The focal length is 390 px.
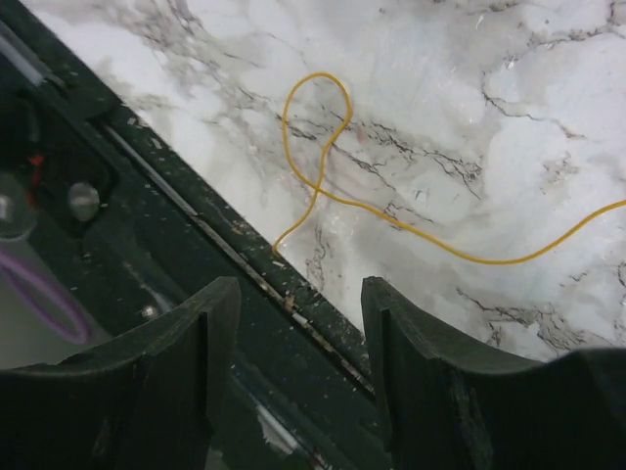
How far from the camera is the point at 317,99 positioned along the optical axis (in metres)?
0.233

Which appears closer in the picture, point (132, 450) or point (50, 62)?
point (132, 450)

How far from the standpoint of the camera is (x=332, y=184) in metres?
0.236

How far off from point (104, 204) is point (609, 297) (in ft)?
1.107

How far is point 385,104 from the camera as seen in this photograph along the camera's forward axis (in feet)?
0.720

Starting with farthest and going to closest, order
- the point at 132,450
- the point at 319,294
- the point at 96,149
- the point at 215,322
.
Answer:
the point at 96,149 → the point at 319,294 → the point at 215,322 → the point at 132,450

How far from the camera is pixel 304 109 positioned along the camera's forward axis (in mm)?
236

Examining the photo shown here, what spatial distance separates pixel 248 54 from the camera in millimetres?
244

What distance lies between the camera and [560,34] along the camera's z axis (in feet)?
0.615

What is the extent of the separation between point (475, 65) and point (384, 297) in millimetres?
152

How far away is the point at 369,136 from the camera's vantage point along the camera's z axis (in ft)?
0.737

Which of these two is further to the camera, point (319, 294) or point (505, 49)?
point (319, 294)

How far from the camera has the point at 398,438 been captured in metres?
0.091

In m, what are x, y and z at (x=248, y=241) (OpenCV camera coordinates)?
(-0.045, 0.003, 0.262)

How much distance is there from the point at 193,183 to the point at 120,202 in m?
0.067

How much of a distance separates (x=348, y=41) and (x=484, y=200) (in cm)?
11.9

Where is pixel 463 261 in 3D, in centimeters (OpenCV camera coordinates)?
(8.3, 1.4, 21.6)
